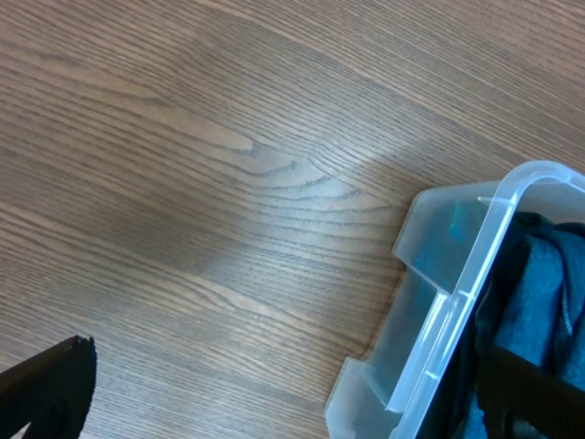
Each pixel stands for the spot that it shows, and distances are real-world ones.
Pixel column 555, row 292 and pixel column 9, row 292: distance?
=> 389 millimeters
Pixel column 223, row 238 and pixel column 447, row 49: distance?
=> 253 millimeters
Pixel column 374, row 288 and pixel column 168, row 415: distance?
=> 213 millimeters
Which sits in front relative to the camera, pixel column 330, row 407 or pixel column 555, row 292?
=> Pixel column 555, row 292
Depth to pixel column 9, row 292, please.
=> 307 millimeters
